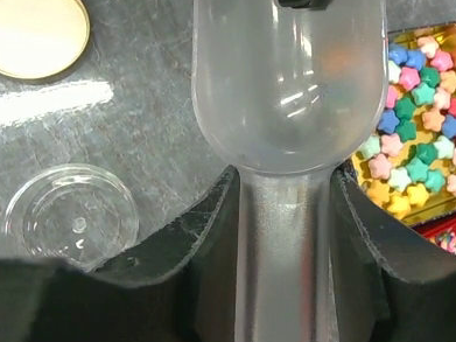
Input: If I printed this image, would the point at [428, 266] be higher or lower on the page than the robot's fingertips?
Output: Lower
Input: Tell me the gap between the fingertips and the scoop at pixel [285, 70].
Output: Approx. 0.037 m
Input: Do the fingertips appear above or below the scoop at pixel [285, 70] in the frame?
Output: Below
